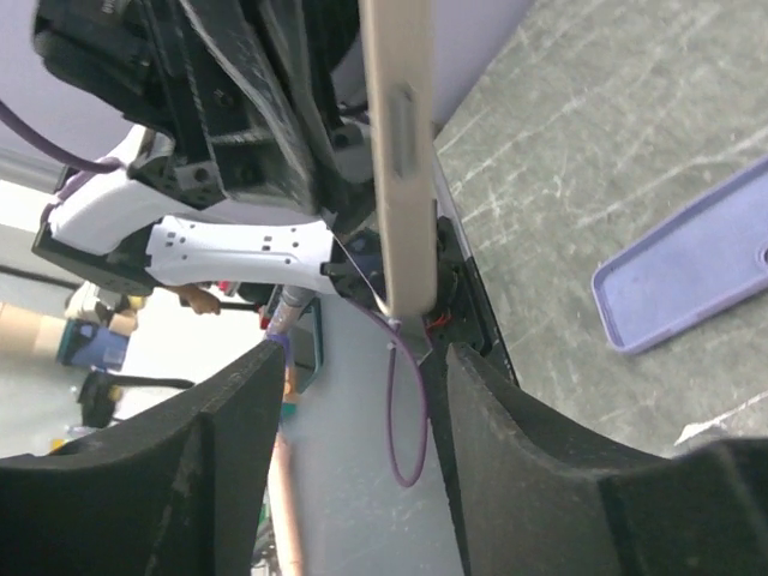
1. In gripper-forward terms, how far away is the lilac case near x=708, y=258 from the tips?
152 mm
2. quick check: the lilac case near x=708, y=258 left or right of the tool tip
right
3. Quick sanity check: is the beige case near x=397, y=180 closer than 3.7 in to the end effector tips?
yep
